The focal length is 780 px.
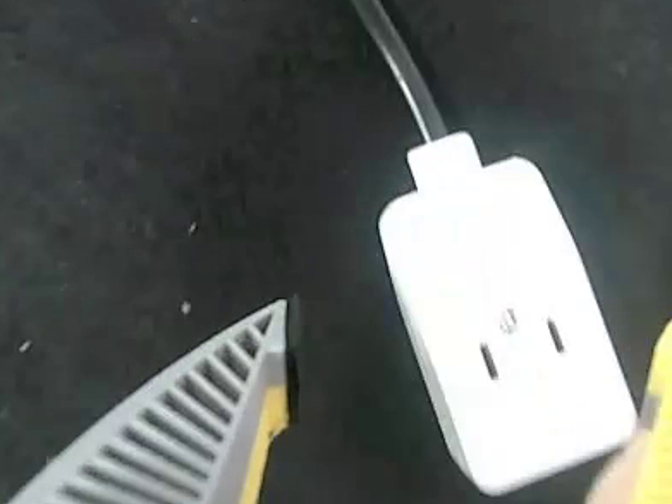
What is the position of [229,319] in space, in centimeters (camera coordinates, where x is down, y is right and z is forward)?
(1.2, -2.0, 14.6)

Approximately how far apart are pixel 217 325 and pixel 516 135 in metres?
0.068

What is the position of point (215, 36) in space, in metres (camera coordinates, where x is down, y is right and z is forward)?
(-0.040, -0.023, 0.144)

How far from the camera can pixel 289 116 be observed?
0.146 m

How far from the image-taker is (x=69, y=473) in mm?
91

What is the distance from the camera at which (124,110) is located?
143 millimetres

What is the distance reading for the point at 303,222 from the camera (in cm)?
14.7

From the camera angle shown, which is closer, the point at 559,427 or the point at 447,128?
the point at 559,427

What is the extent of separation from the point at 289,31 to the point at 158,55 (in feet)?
0.081

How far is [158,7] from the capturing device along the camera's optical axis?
0.469 ft

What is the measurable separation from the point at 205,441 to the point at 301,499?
0.057 metres

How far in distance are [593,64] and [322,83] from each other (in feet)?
0.177

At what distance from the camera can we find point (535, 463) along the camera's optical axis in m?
0.128

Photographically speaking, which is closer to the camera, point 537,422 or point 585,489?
point 537,422

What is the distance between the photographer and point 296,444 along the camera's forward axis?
0.485 ft

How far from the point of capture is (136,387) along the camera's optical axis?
14.4 cm
